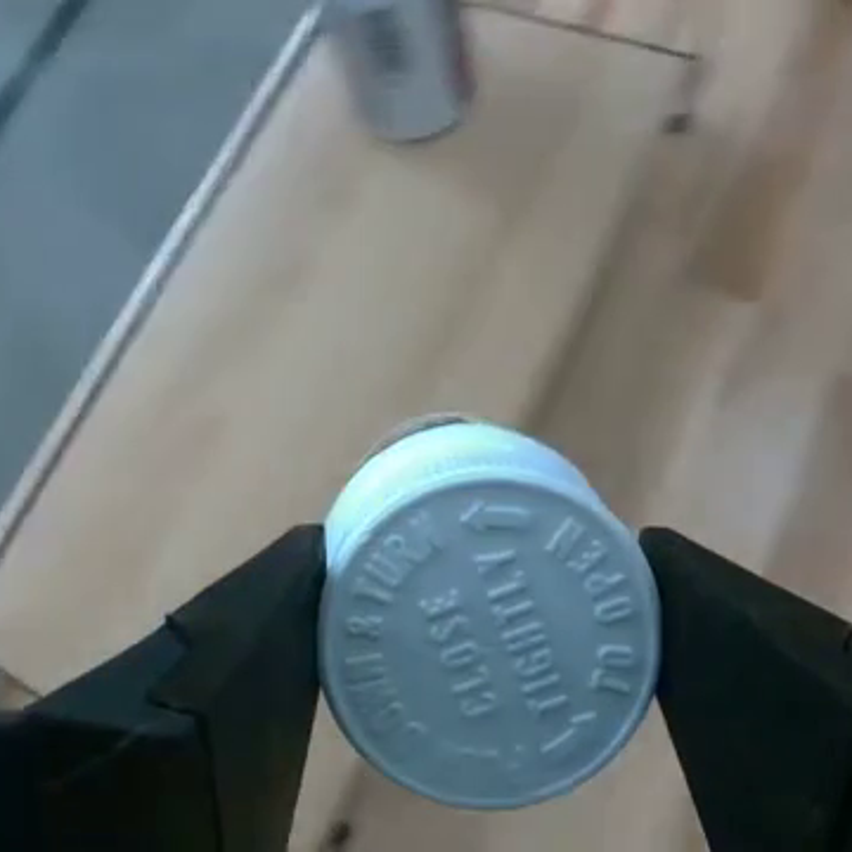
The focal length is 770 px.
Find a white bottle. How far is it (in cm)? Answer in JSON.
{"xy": [479, 628], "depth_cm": 9.2}
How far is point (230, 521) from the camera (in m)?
0.339
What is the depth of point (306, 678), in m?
0.090
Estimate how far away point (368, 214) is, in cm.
36.8
